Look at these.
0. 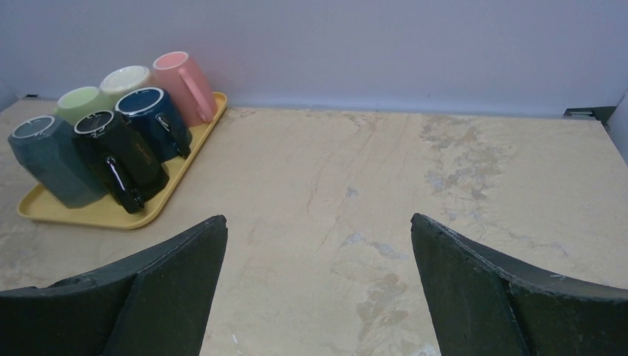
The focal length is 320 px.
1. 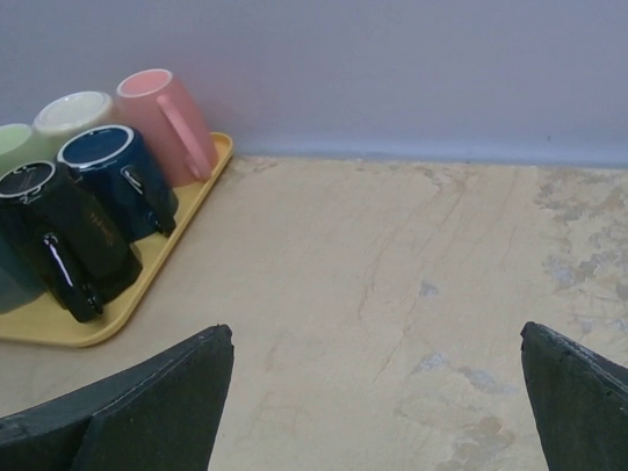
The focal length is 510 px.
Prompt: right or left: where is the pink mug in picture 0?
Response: left

